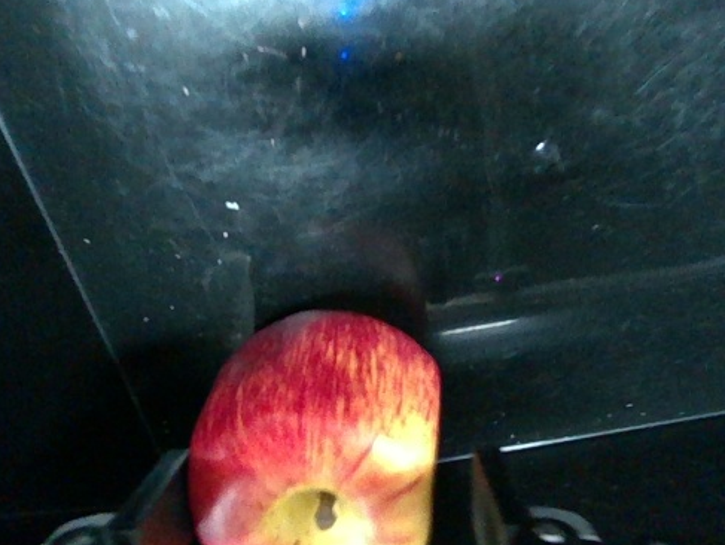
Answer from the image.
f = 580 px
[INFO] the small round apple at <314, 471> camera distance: 13.7 centimetres
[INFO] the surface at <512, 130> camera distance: 16.3 centimetres
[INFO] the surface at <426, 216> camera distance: 17.5 centimetres
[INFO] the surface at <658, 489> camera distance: 19.1 centimetres
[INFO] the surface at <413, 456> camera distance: 14.2 centimetres
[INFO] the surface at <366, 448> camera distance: 13.8 centimetres
